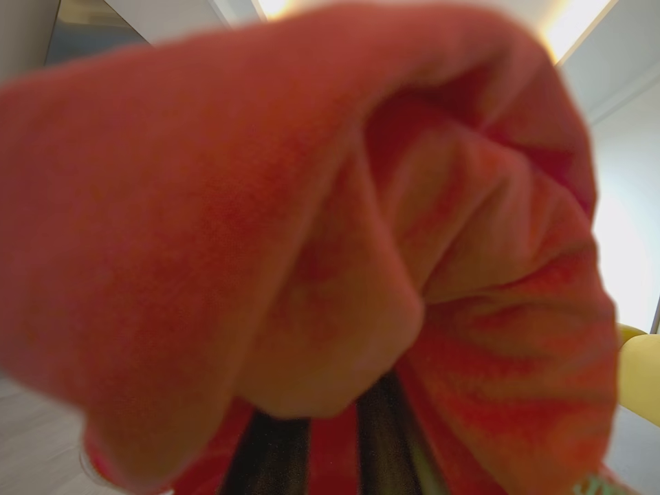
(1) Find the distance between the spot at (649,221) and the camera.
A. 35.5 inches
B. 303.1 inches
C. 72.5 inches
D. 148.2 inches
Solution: C.
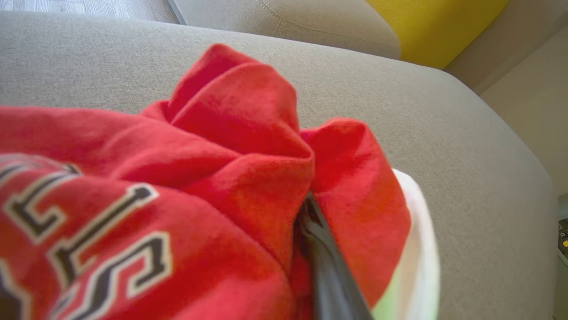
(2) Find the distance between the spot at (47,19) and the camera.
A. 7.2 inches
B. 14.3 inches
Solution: A.
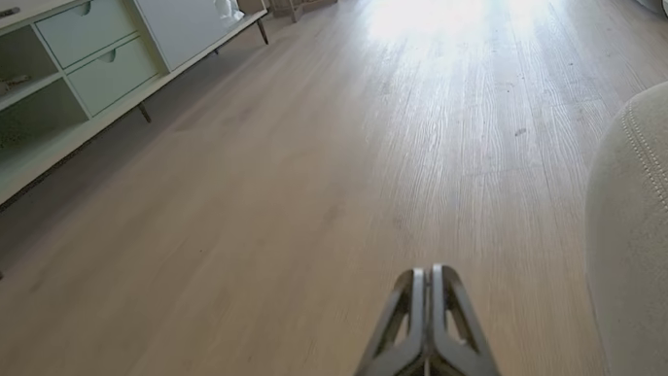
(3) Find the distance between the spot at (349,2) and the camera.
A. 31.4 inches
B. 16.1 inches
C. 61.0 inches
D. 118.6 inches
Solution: D.
